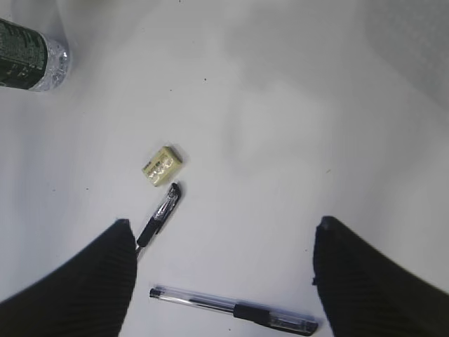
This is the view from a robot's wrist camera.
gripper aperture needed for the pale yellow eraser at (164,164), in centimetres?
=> 3.4
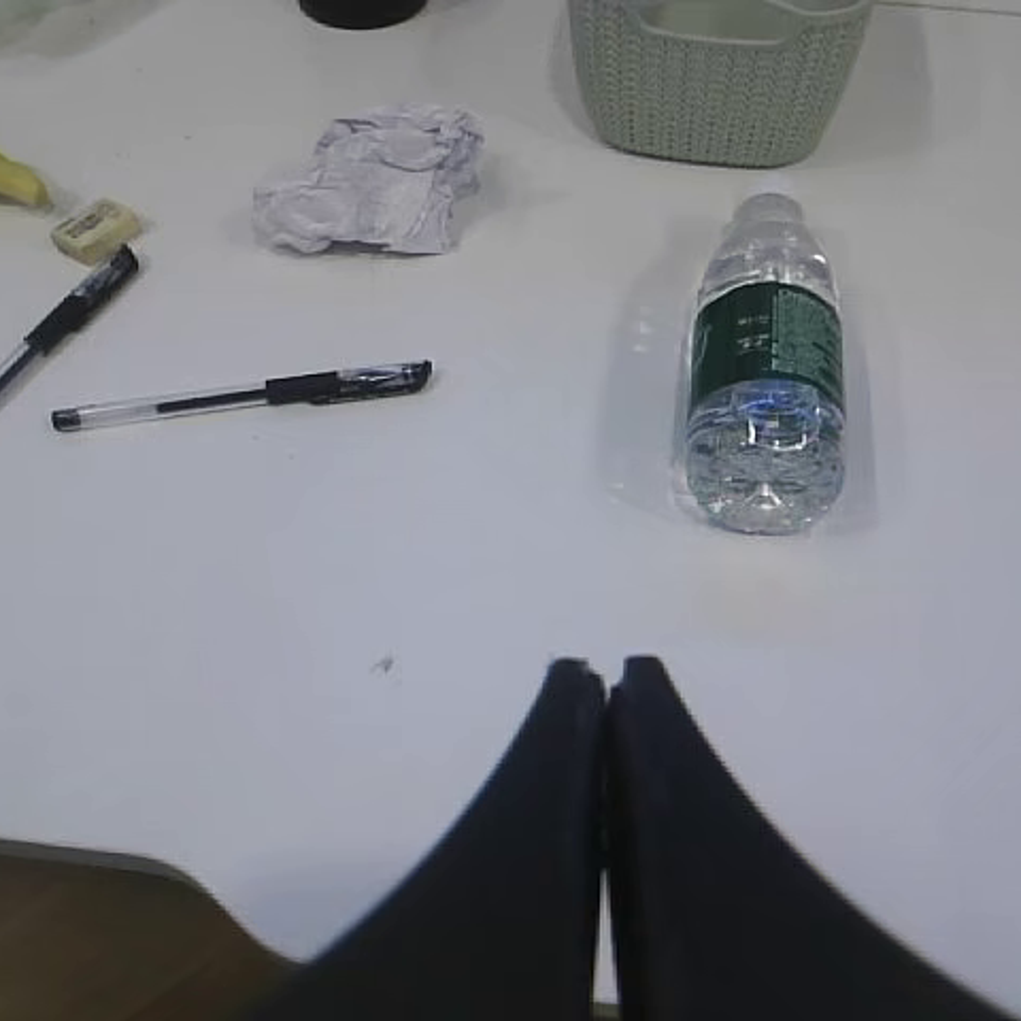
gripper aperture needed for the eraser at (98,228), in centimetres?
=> 3.4
